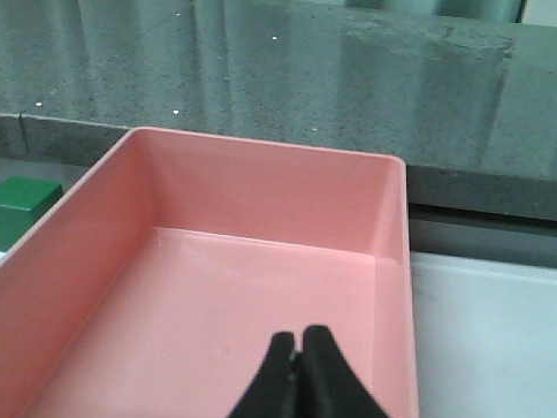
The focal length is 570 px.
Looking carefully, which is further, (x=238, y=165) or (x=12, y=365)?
(x=238, y=165)

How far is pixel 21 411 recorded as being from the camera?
1.177ft

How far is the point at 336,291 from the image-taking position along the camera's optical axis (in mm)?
481

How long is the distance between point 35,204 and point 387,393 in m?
0.334

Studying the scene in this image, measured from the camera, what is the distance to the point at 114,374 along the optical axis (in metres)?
0.391

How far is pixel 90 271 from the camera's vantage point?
43.3 cm

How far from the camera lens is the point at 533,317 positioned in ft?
1.557

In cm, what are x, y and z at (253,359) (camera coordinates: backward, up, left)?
(-40.9, -10.9, 1.8)

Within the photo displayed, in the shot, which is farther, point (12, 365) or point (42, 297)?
point (42, 297)

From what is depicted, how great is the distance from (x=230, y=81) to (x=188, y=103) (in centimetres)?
8.9

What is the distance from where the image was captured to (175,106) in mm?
575

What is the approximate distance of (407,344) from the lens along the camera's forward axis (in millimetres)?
304

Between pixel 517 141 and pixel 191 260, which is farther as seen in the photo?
pixel 517 141

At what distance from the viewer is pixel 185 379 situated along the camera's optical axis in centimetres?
39.1

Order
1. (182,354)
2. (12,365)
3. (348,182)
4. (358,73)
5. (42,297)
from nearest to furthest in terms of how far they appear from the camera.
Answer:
(12,365) → (42,297) → (182,354) → (348,182) → (358,73)

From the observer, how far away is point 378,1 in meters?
1.062

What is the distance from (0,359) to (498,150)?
17.39 inches

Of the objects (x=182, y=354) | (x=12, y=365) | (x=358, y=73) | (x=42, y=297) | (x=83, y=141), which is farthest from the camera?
(x=358, y=73)

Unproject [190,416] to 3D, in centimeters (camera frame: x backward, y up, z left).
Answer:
(-36.6, -13.3, 5.6)

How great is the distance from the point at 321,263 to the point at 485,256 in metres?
0.164

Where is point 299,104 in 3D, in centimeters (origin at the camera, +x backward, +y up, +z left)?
(-60.6, 11.2, -2.3)

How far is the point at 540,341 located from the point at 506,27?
715 mm

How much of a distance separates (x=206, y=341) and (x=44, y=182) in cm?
22.5
